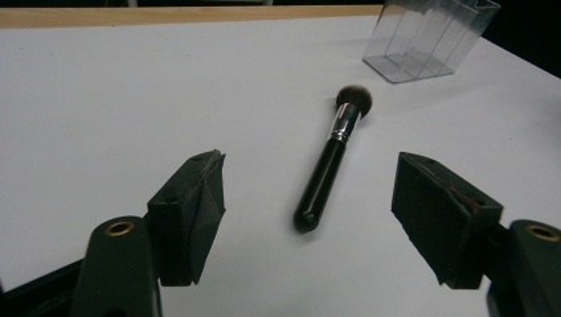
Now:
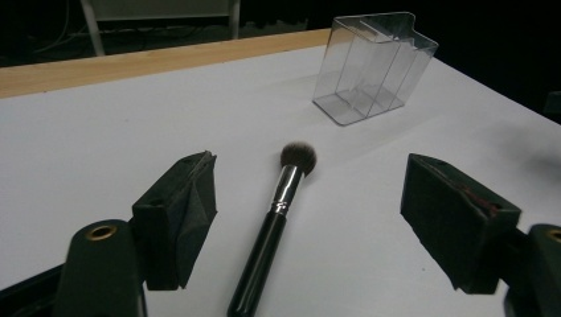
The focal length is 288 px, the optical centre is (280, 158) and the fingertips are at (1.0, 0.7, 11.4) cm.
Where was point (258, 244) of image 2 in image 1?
[322, 165]
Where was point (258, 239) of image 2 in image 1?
[321, 159]
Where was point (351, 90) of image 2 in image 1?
[401, 55]
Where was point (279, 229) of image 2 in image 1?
[340, 154]
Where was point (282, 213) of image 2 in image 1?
[343, 141]
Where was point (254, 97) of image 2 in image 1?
[306, 50]
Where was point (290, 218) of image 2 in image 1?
[348, 149]
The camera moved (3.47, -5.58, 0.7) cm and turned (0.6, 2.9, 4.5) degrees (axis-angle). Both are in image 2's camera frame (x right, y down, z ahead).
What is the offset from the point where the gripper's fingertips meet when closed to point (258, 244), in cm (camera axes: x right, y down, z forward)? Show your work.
In image 1: (322, 165)
Lens distortion: small
Corrected for the turn = (322, 165) rotated by (-0.6, -2.9, -4.5) degrees = (308, 165)
Shift in y = 165 − 244 = -79 px
Pixels from centre = 165 − 158 = 7 px
Depth = (focal length × move down − pixels from centre × move ahead) ÷ shift = (288 × (-5.58) − 7 × 0.7) ÷ (-79) = (-1607.04 − 4.9) ÷ (-79) = -1611.94 ÷ (-79) = 20.4 cm
Right of the camera = (x − centre x) × depth ÷ focal length = (258 − 280) × 20.4 ÷ 288 = -1.6 cm
Down from the camera = (y − centre y) × depth ÷ focal length = (244 − 158) × 20.4 ÷ 288 = 6.1 cm
Offset = (right, down, depth) − fingertips = (-1.6, 6.1, 20.4) − (1.0, 0.7, 11.4) = (-2.6, 5.4, 9.0) cm
Between the fingers? no
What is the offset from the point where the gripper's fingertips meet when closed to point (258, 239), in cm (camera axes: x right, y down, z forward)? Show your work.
In image 1: (321, 159)
Lens distortion: small
Corrected for the turn = (321, 159) rotated by (-0.6, -2.9, -4.5) degrees = (306, 159)
Shift in y = 159 − 239 = -80 px
Pixels from centre = 159 − 158 = 1 px
Depth = (focal length × move down − pixels from centre × move ahead) ÷ shift = (288 × (-5.58) − 1 × 0.7) ÷ (-80) = (-1607.04 − 0.7) ÷ (-80) = -1607.74 ÷ (-80) = 20.1 cm
Right of the camera = (x − centre x) × depth ÷ focal length = (258 − 280) × 20.1 ÷ 288 = -1.5 cm
Down from the camera = (y − centre y) × depth ÷ focal length = (239 − 158) × 20.1 ÷ 288 = 5.7 cm
Offset = (right, down, depth) − fingertips = (-1.5, 5.7, 20.1) − (1.0, 0.7, 11.4) = (-2.5, 5.0, 8.7) cm
Between the fingers? no
